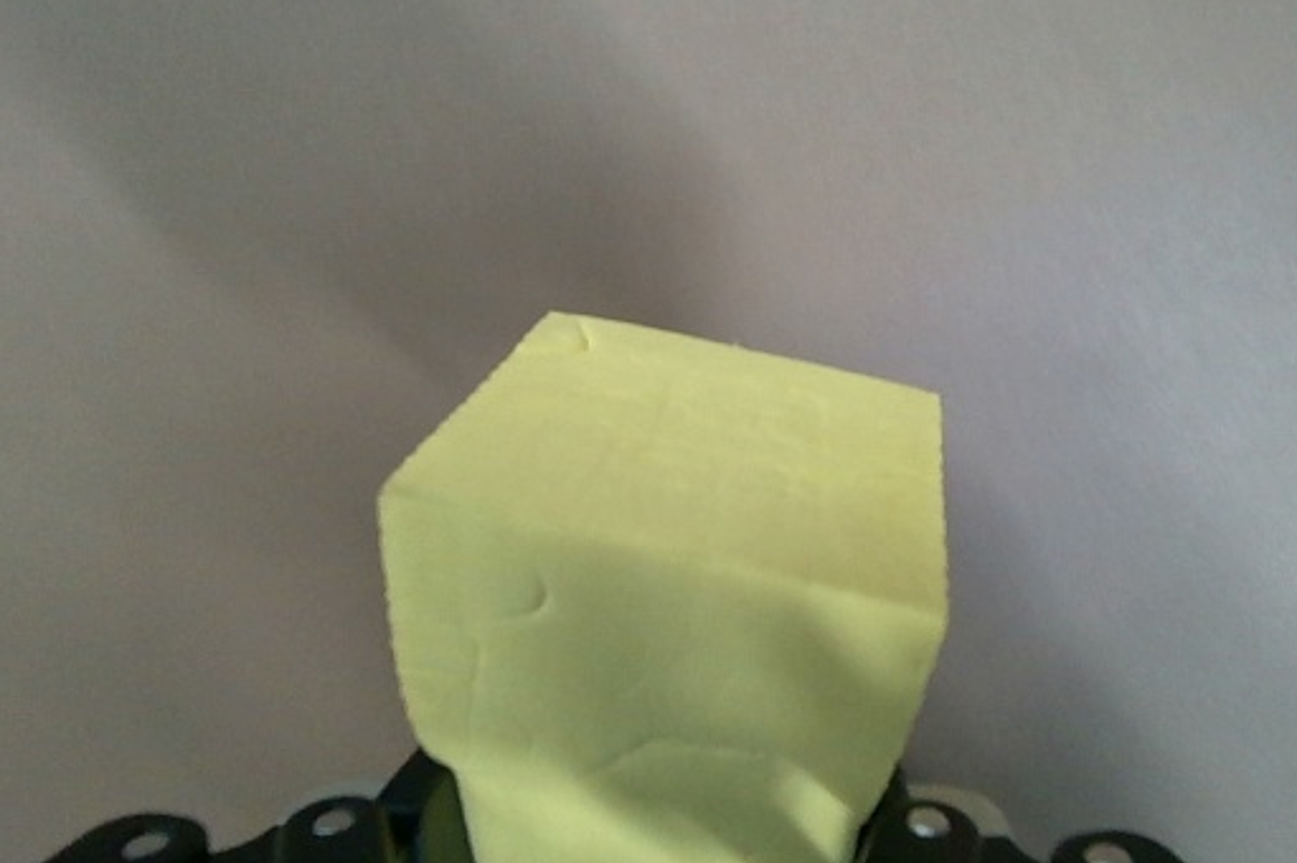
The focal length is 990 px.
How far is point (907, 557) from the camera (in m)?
0.11
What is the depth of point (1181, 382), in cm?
24.9
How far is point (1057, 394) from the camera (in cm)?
25.4
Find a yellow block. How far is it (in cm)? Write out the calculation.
Pixel: (668, 585)
Edge pixels: (383, 544), (920, 696)
Apparent size = √((920 − 383)² + (696 − 544)²) = 558 px
Physical size ≈ 6.1 cm
Depth = focal length × physical size ÷ apparent size = 990 × 6.1 ÷ 558 = 10.8 cm
